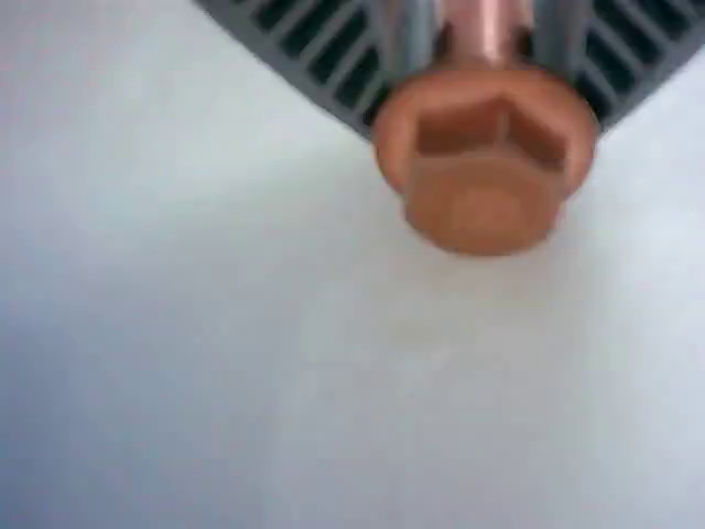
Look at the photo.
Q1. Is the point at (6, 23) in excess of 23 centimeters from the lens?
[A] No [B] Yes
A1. [A] No

